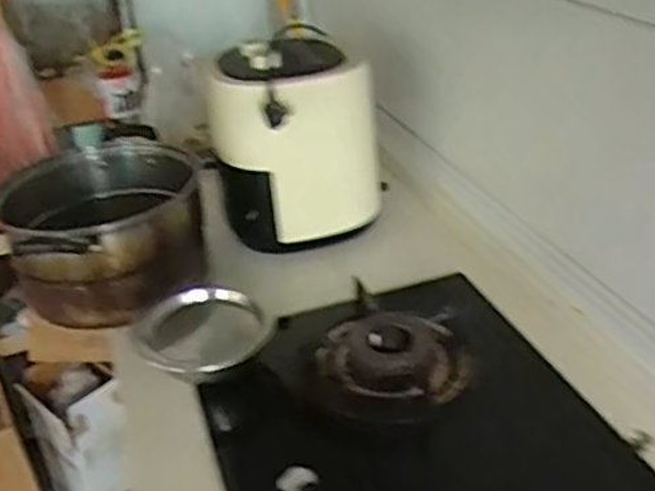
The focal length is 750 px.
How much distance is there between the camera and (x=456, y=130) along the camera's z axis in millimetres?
1295

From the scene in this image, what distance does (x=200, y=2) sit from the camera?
1621mm

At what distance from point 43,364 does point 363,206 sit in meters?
0.86

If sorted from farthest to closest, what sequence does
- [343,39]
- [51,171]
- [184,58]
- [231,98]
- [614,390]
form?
1. [343,39]
2. [184,58]
3. [51,171]
4. [231,98]
5. [614,390]

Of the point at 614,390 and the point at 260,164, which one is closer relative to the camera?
the point at 614,390

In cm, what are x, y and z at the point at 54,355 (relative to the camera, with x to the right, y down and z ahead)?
(-59.2, 23.8, 161.8)

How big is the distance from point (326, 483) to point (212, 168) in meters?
0.48

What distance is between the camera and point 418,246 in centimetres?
111.0

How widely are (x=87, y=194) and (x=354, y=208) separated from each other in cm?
39.7

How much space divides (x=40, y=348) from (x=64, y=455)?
0.24 meters

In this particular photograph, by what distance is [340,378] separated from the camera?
853 mm

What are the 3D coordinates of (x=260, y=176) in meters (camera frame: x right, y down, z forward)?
(-0.093, -0.096, 1.044)

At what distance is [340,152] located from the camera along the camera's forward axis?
106.2 centimetres

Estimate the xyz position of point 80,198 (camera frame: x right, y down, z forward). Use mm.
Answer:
(-366, -70, 1107)

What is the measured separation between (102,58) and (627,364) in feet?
3.52

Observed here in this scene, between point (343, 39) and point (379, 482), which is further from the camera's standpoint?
point (343, 39)

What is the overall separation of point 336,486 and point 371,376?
12.5 cm

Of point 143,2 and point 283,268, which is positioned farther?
point 143,2

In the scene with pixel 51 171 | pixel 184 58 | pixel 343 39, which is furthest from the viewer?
pixel 343 39

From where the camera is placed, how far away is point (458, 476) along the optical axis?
801 mm

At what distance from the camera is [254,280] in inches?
43.51

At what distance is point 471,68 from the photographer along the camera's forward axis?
125.1cm

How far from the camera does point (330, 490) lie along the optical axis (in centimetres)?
82.0
